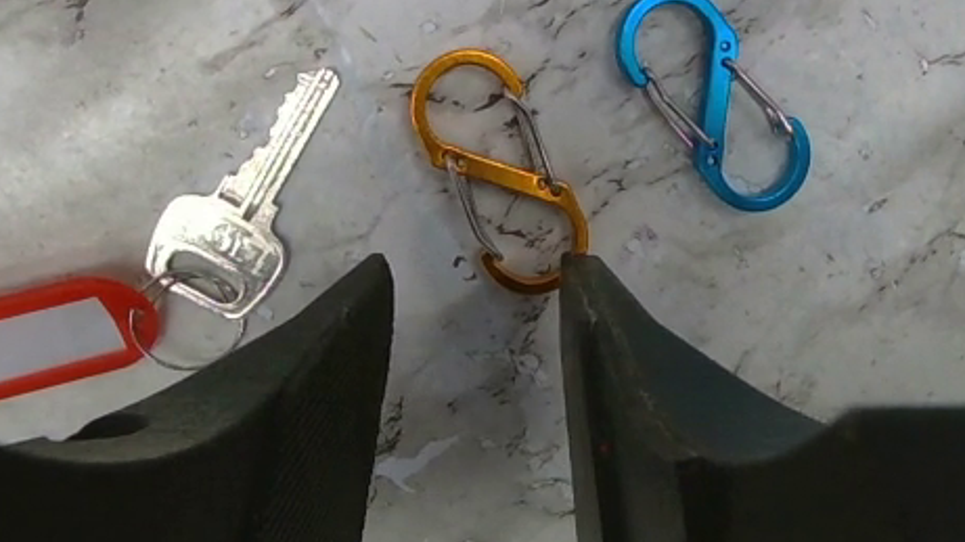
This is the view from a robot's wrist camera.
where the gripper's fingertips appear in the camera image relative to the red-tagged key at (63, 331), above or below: Above.
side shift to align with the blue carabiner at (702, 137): Right 4.4 centimeters.
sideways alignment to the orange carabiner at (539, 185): Right 1.2 centimeters.
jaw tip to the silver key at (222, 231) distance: 5.1 centimeters.
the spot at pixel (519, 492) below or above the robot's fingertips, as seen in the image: Below.
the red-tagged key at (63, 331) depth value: 15.2 centimeters.
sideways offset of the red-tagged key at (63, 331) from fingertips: Left 7.7 centimeters.
